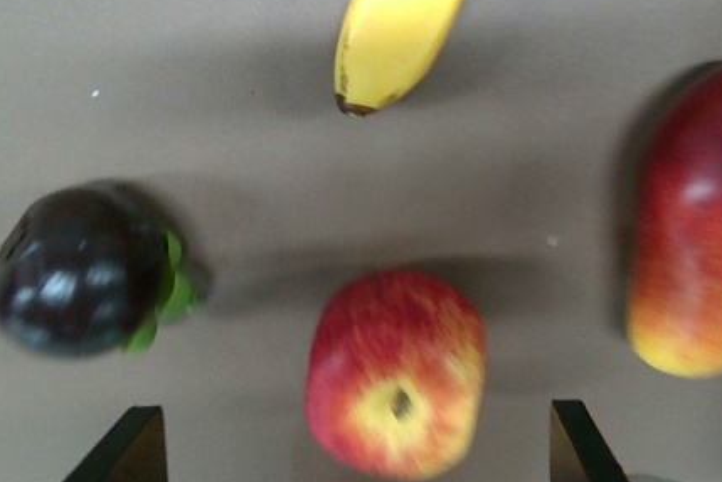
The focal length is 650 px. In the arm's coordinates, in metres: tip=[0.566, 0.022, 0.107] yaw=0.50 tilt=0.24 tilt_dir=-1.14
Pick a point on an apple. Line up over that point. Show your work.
Apple: pixel (399, 348)
Going straight down, the gripper lands at: (381, 236)
Offset right in the picture ~ 0.009 m
Offset up in the picture ~ -0.015 m
Picture right, in the arm's axes = (cos(yaw), sin(yaw)) = (cos(0.50), sin(0.50)) = (0.878, 0.479)
Picture up, in the arm's axes = (-sin(yaw), cos(yaw)) = (-0.479, 0.878)
Move = offset right * picture right + offset up * picture up = 0.009 * (0.878, 0.479) + (-0.015) * (-0.479, 0.878) = (0.015, -0.009) m
Goal = tip + move = (0.566, 0.022) + (0.015, -0.009) = (0.581, 0.013) m
Distance to move = sqrt(0.015**2 + (-0.009)**2) = 0.017 m
Already lined up (within 0.02 m)? 0.017 < 0.02, so yes
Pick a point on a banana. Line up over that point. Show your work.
Banana: pixel (406, 2)
Going straight down, the gripper lands at: (381, 236)
Offset right in the picture ~ 0.012 m
Offset up in the picture ~ 0.096 m
Picture right, in the arm's axes = (cos(yaw), sin(yaw)) = (cos(0.50), sin(0.50)) = (0.878, 0.479)
Picture up, in the arm's axes = (-sin(yaw), cos(yaw)) = (-0.479, 0.878)
Move = offset right * picture right + offset up * picture up = 0.012 * (0.878, 0.479) + 0.096 * (-0.479, 0.878) = (-0.035, 0.090) m
Goal = tip + move = (0.566, 0.022) + (-0.035, 0.090) = (0.531, 0.112) m
Distance to move = sqrt((-0.035)**2 + 0.090**2) = 0.097 m
Already lined up (within 0.02 m)? 0.097 >= 0.02, so no
